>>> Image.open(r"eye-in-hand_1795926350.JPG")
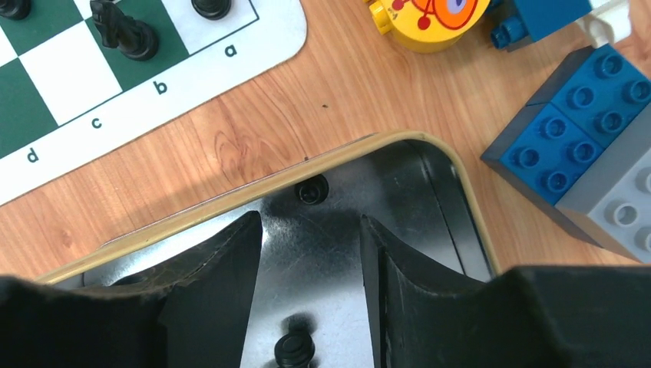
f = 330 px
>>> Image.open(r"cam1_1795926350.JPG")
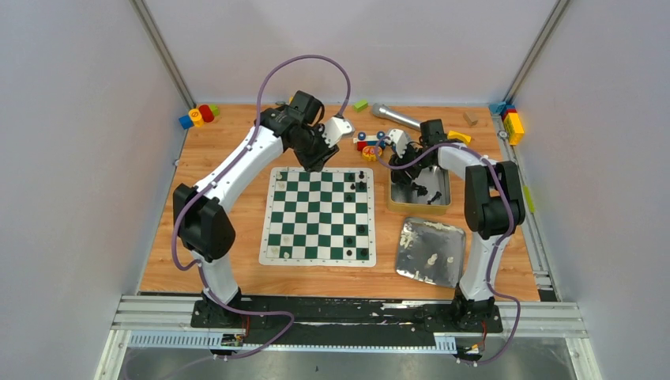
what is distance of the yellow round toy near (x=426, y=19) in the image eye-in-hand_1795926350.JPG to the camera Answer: Roughly 12.0cm from the viewpoint.
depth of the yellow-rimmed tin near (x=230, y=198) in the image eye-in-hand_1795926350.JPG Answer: It's about 11.0cm away.
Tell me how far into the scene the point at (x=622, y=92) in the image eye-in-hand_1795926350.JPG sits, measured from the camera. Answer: Approximately 13.5cm.
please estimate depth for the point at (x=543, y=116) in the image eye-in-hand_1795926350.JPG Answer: Its depth is about 13.9cm.
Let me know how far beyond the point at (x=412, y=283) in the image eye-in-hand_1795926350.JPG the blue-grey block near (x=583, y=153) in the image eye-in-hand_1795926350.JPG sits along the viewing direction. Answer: Depth difference is 6.9cm.
